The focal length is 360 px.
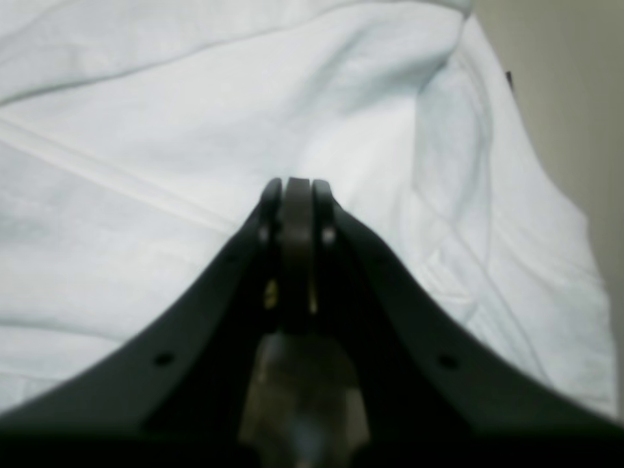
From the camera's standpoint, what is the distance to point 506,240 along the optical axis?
0.15 meters

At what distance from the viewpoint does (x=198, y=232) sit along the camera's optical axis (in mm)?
135

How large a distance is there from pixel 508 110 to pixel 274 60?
0.10 metres

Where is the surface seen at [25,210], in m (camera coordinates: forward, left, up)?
(0.127, 0.105, 0.008)

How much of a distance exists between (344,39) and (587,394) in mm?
182

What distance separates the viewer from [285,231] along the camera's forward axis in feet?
0.30

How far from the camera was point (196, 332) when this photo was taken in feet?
0.21

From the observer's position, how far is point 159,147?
137 millimetres

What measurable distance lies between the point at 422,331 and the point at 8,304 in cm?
14.4

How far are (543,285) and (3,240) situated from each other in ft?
0.71

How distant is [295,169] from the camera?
14.6 centimetres

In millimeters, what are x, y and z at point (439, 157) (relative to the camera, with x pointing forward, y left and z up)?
(149, -53, 32)

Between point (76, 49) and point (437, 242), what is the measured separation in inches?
6.31

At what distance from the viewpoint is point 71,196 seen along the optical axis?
0.13 metres

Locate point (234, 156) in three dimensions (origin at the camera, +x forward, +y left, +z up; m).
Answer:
(0.142, 0.031, 0.031)

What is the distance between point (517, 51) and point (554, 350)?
5.22 inches

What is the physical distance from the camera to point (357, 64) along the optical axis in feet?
0.46

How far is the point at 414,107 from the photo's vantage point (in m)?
0.15
